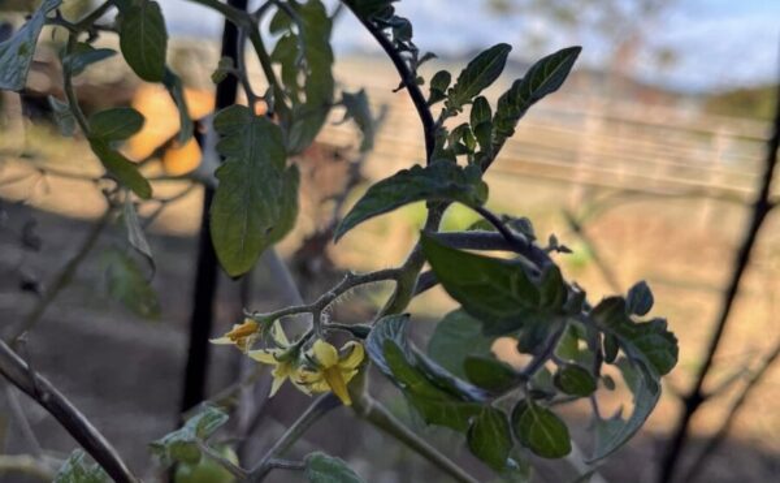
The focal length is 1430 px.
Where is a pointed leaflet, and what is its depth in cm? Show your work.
Position in the image: (250, 189)
Edges: (245, 272), (252, 113)
Apparent size = sqrt((252 - 245)^2 + (272 - 113)^2) = 159 px
True size ≈ 6.0 cm
Distance from the camera = focal length * true size / apparent size = 1430 * 6.0 / 159 = 54.0 cm
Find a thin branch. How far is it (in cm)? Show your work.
Position in the image: (329, 294)
Edges: (248, 317), (398, 270)
Apparent size = sqrt((398 - 248)^2 + (317 - 270)^2) = 157 px
True size ≈ 4.9 cm
Distance from the camera = focal length * true size / apparent size = 1430 * 4.9 / 157 = 44.6 cm
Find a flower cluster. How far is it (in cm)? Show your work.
Position in the image: (299, 359)
Edges: (212, 339), (354, 376)
Apparent size = sqrt((354 - 212)^2 + (376 - 339)^2) = 147 px
True size ≈ 4.6 cm
Distance from the camera = focal length * true size / apparent size = 1430 * 4.6 / 147 = 44.7 cm
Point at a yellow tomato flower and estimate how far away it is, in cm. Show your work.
Position in the image: (277, 358)
Edges: (273, 324), (278, 389)
Apparent size = sqrt((278 - 273)^2 + (389 - 324)^2) = 65 px
True size ≈ 2.1 cm
Distance from the camera = focal length * true size / apparent size = 1430 * 2.1 / 65 = 46.2 cm
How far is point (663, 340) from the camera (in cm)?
40.6
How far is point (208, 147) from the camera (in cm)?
75.5
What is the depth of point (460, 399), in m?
0.393
